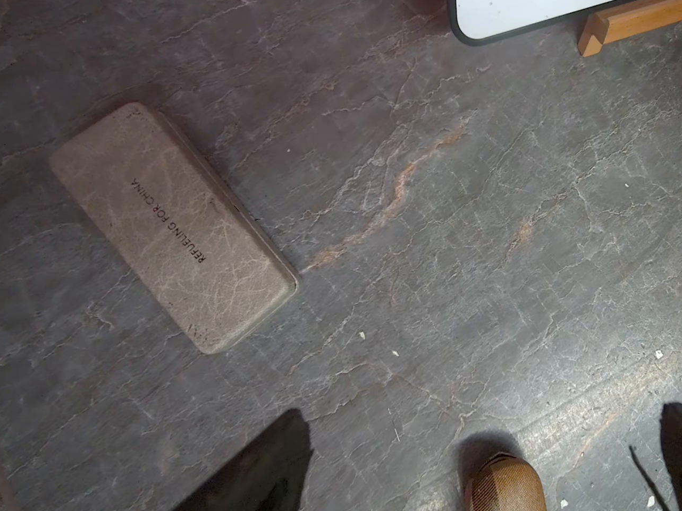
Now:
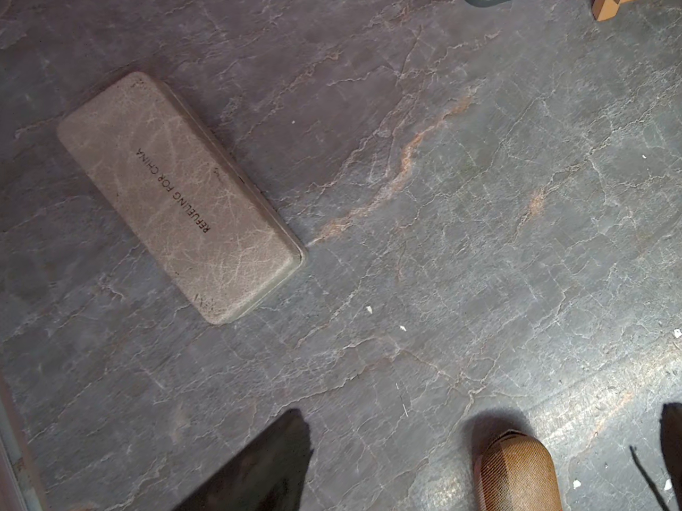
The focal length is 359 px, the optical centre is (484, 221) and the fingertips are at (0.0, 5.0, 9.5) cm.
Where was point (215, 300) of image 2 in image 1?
[209, 330]
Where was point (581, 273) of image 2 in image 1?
[567, 297]
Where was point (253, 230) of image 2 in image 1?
[249, 260]
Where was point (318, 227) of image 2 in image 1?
[312, 254]
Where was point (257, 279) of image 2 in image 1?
[252, 309]
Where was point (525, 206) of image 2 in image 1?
[514, 233]
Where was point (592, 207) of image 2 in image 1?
[578, 233]
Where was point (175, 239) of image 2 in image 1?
[169, 270]
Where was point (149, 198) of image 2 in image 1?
[144, 229]
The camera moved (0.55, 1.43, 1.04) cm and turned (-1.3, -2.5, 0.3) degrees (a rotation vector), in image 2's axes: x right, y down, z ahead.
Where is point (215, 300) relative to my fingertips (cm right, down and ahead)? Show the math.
In image 1: (209, 330)
Lens distortion: small
With the camera's turn undone = (209, 330) rotated by (1.3, 2.5, -0.3) degrees = (235, 319)
Parallax in x = 235 - 215 = 20 px
Pixels from centre = 235 - 484 = -249 px
Depth = (focal length × move right - pixels from centre × move ahead) / parallax = (359 × 0.55 - (-249) × 1.04) / 20 = (197.45 - (-258.96)) / 20 = 456.41 / 20 = 22.8 cm
Right of the camera ≈ -17.1 cm
Down from the camera ≈ 4.7 cm
From the fingertips = (right, down, depth) - fingertips = (-17.1, 4.7, 22.8) - (0.0, 5.0, 9.5) = (-17.1, -0.3, 13.3) cm
If I closed now, would that point be between the fingertips? no
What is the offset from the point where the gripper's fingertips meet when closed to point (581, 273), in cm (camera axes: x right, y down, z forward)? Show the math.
In image 1: (567, 297)
Lens distortion: small, but non-square pixels can throw off triangulation
Estimated depth ≈ 30.3 cm
Right of the camera ≈ 8.2 cm
Down from the camera ≈ 4.1 cm
From the fingertips = (right, down, depth) - fingertips = (8.2, 4.1, 30.3) - (0.0, 5.0, 9.5) = (8.2, -0.9, 20.8) cm
If I closed now, would that point be between the fingertips? no
